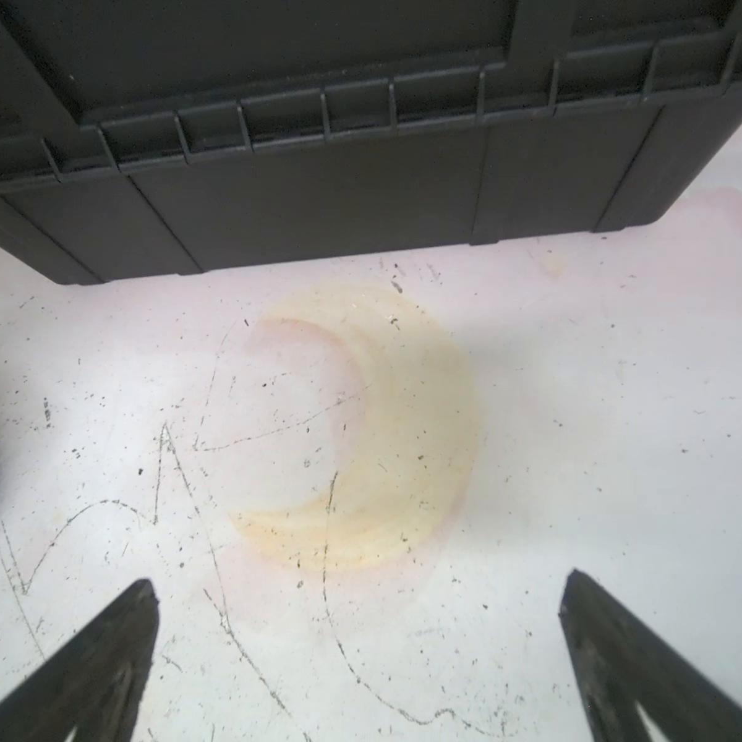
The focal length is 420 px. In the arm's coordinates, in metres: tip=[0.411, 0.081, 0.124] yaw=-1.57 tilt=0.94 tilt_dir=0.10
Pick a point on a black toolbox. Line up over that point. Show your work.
Black toolbox: at (135, 137)
Spot straight below the gripper: (384, 595)
Offset right in the image ≈ -0.092 m
Offset up in the image ≈ 0.154 m
Image right, in the arm's axes = (cos(yaw), sin(yaw)) = (cos(-1.57), sin(-1.57)) = (0.001, -1.000)
Image up, in the arm's axes = (-sin(yaw), cos(yaw)) = (1.000, 0.001)
Move = offset right * image right + offset up * image up = -0.092 * (0.001, -1.000) + 0.154 * (1.000, 0.001) = (0.154, 0.092) m
Target = tip + move = (0.411, 0.081) + (0.154, 0.092) = (0.565, 0.173) m
Distance to move = sqrt(0.154^2 + 0.092^2) = 0.179 m
Lined up before the move (within 0.02 m)? 0.179 >= 0.02, so no
